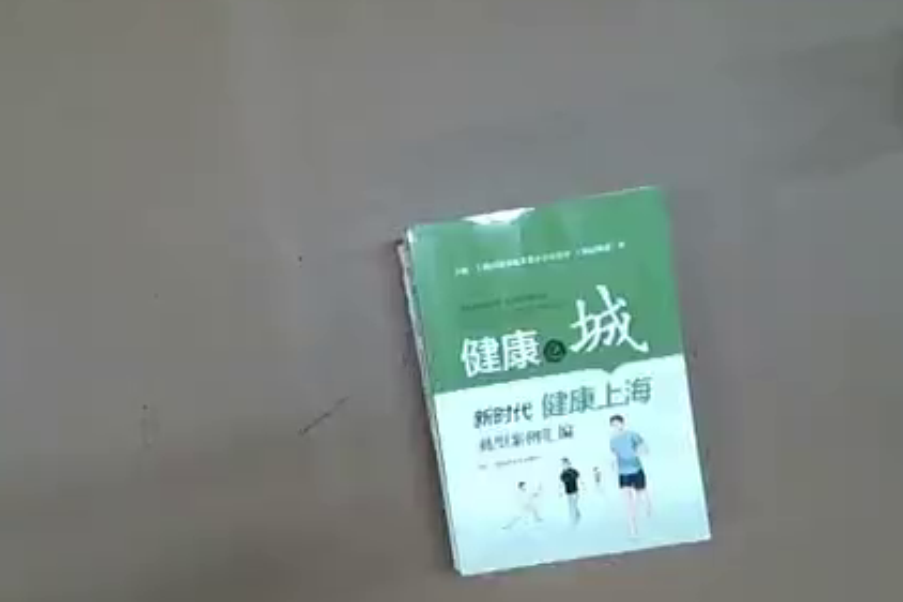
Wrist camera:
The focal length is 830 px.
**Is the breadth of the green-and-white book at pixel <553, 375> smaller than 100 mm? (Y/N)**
N

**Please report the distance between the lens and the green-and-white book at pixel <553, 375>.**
Approx. 0.558 m

